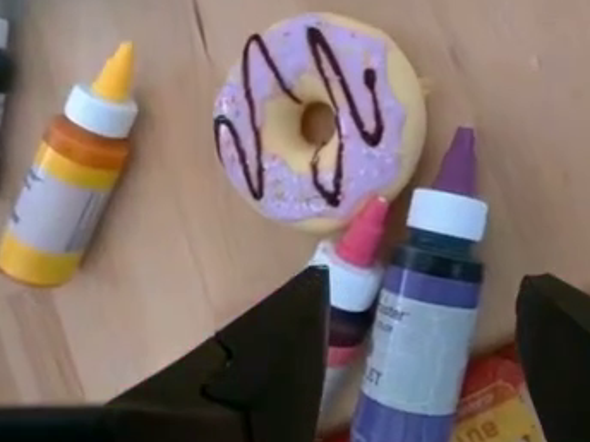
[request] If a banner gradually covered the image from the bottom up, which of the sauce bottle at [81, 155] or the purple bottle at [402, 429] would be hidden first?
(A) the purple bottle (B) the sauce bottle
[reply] (A)
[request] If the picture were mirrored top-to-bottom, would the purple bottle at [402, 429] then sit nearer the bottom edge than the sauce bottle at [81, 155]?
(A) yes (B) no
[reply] (B)
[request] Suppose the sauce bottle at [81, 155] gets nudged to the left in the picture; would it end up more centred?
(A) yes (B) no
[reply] (B)
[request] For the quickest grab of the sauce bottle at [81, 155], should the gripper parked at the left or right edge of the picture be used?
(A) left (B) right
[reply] (A)
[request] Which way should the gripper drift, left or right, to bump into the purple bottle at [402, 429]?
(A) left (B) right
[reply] (B)
